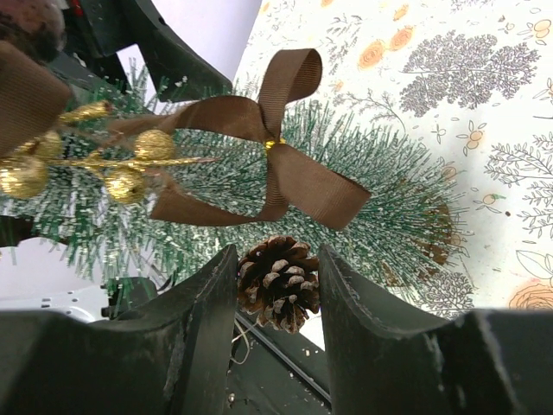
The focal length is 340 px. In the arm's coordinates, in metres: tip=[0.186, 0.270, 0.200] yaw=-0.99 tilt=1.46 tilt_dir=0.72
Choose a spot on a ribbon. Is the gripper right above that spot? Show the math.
Ribbon: at (300, 181)
Going straight down, the gripper lands at: (275, 255)
Error right in the picture: about 0.028 m
Error up in the picture: about 0.020 m
Picture right, in the arm's axes = (cos(yaw), sin(yaw)) = (cos(-0.99), sin(-0.99)) = (0.549, -0.836)
Picture up, in the arm's axes = (-sin(yaw), cos(yaw)) = (0.836, 0.549)
Move = error right * picture right + error up * picture up = 0.028 * (0.549, -0.836) + 0.020 * (0.836, 0.549) = (0.032, -0.012) m
Goal = tip + move = (0.186, 0.270) + (0.032, -0.012) = (0.218, 0.258) m
Length of the move = sqrt(0.032^2 + (-0.012)^2) = 0.034 m
Lined up (within 0.02 m)? 0.034 >= 0.02, so no
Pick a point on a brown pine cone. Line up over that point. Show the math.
Brown pine cone: at (277, 283)
Going straight down, the gripper lands at: (275, 255)
Error right in the picture: about 0.003 m
Error up in the picture: about -0.013 m
Picture right, in the arm's axes = (cos(yaw), sin(yaw)) = (cos(-0.99), sin(-0.99)) = (0.549, -0.836)
Picture up, in the arm's axes = (-sin(yaw), cos(yaw)) = (0.836, 0.549)
Move = error right * picture right + error up * picture up = 0.003 * (0.549, -0.836) + (-0.013) * (0.836, 0.549) = (-0.009, -0.010) m
Goal = tip + move = (0.186, 0.270) + (-0.009, -0.010) = (0.177, 0.260) m
Length of the move = sqrt((-0.009)^2 + (-0.010)^2) = 0.013 m
Lined up already (within 0.02 m)? 0.013 < 0.02, so yes
